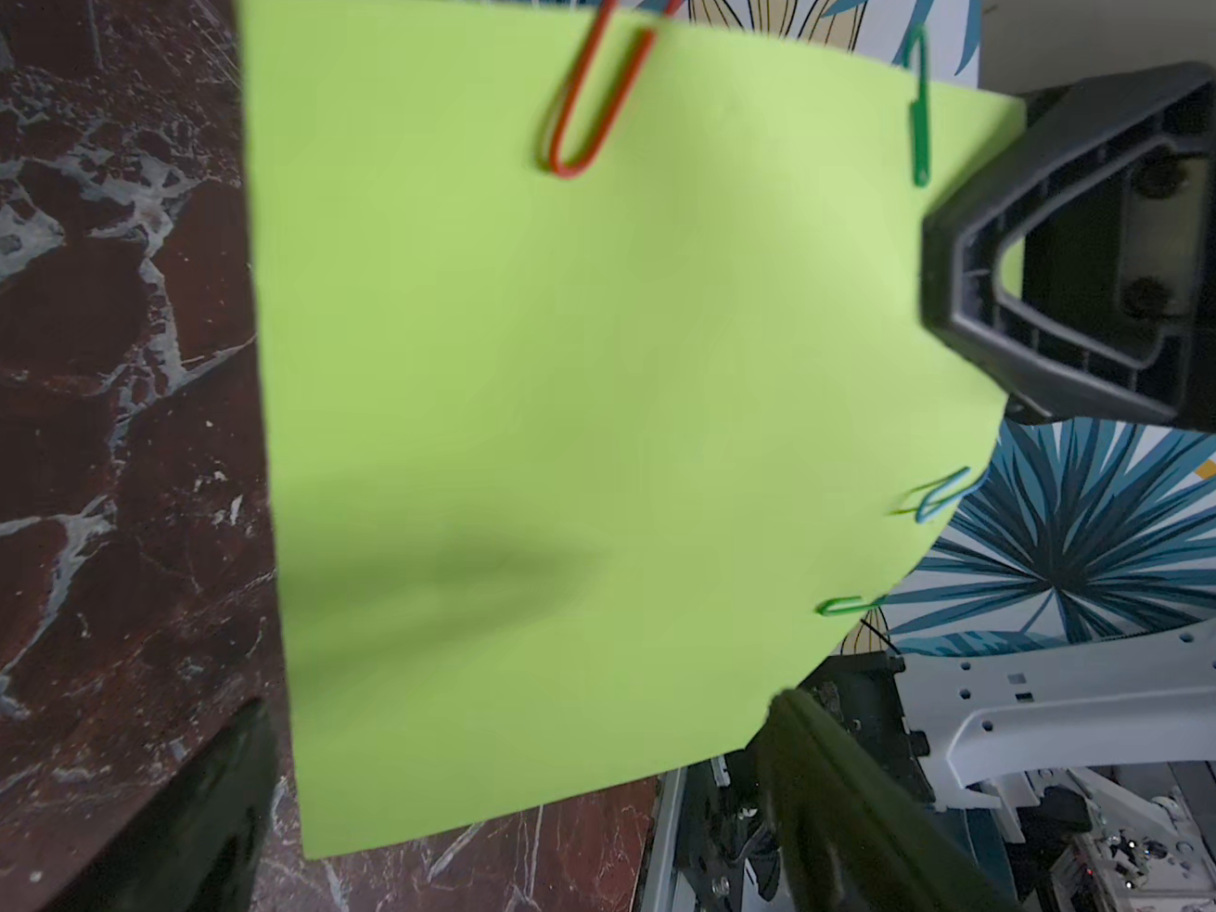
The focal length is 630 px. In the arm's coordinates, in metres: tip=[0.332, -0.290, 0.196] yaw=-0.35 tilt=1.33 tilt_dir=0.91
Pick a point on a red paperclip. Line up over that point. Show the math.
Red paperclip: at (608, 60)
Spot straight below the gripper: (46, 821)
Gap right in the image ~ -0.057 m (measured in the arm's xy plane; from this camera angle, the point appears right of the landing spot)
Gap up in the image ~ 0.033 m
Image right, in the arm's axes = (cos(yaw), sin(yaw)) = (cos(-0.35), sin(-0.35)) = (0.939, -0.343)
Image up, in the arm's axes = (-sin(yaw), cos(yaw)) = (0.343, 0.939)
Move = gap right * image right + gap up * image up = -0.057 * (0.939, -0.343) + 0.033 * (0.343, 0.939) = (-0.042, 0.051) m
Goal = tip + move = (0.332, -0.290) + (-0.042, 0.051) = (0.290, -0.239) m
Length of the move = sqrt((-0.042)**2 + 0.051**2) = 0.066 m
Already lined up (within 0.02 m)? 0.066 >= 0.02, so no
